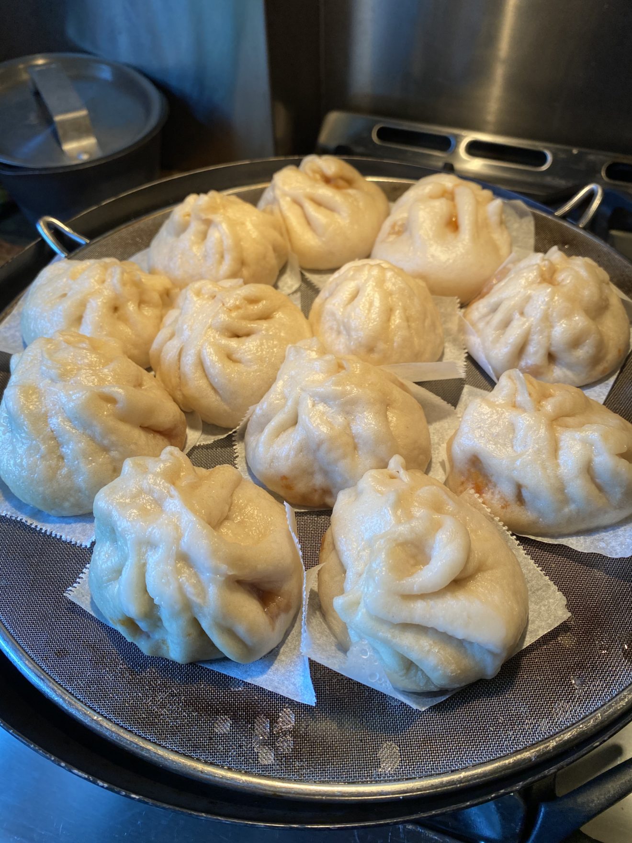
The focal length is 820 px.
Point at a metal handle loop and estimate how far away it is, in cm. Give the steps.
Pixel: (52, 238)
Edge pixels: (37, 222), (84, 245)
Apparent span = √((84 − 37)² + (245 − 222)²) = 52 px
Real span ≈ 3.2 cm
Distance = focal length × real span ÷ apparent span = 820 × 3.2 ÷ 52 = 50.5 cm
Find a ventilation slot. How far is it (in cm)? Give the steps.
Pixel: (508, 153)
Edge pixels: (465, 147), (548, 160)
Apparent span = √((548 − 465)² + (160 − 147)²) = 84 px
Real span ≈ 5.7 cm
Distance = focal length × real span ÷ apparent span = 820 × 5.7 ÷ 84 = 55.6 cm
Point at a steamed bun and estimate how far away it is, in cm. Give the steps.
Pixel: (421, 581)
Edge pixels: (349, 490), (494, 675)
Apparent span = √((494 − 349)² + (675 − 490)²) = 235 px
Real span ≈ 9.5 cm
Distance = focal length × real span ÷ apparent span = 820 × 9.5 ÷ 235 = 33.1 cm
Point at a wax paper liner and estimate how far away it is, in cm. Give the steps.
Pixel: (367, 656)
Edge pixels: (304, 654), (557, 591)
Apparent span = √((557 − 304)² + (654 − 591)²) = 261 px
Real span ≈ 11.1 cm
Distance = focal length × real span ÷ apparent span = 820 × 11.1 ÷ 261 = 34.9 cm
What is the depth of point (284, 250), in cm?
48.9
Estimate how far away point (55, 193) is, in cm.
52.2
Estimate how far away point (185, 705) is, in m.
0.340
